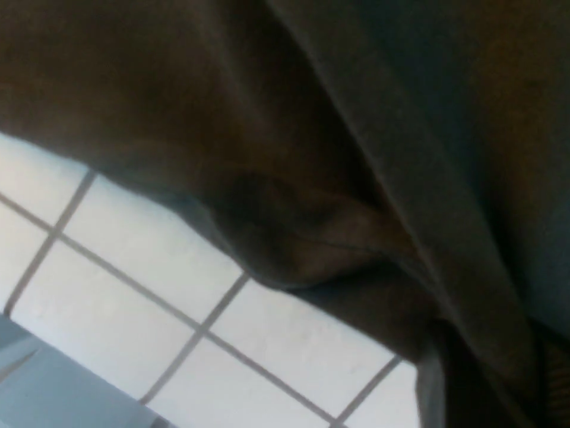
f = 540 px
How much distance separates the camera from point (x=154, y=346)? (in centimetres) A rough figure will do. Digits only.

16

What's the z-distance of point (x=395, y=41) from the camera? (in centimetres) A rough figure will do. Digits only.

13

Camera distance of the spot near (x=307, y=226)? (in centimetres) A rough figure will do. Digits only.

14

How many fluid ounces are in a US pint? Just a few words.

16 US fluid ounces

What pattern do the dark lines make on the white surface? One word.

Grid

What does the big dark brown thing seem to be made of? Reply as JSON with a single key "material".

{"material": "fabric"}

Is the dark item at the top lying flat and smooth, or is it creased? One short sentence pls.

It's creased, with loose folds running through it.

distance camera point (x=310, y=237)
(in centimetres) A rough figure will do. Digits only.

14

